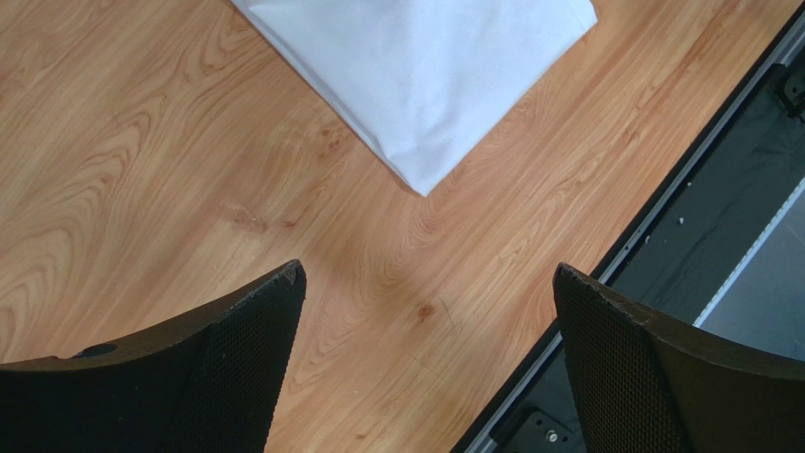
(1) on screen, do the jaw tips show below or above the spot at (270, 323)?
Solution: above
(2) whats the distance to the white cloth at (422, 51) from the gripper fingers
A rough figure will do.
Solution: about 25 cm
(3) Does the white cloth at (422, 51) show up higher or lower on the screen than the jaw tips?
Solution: higher
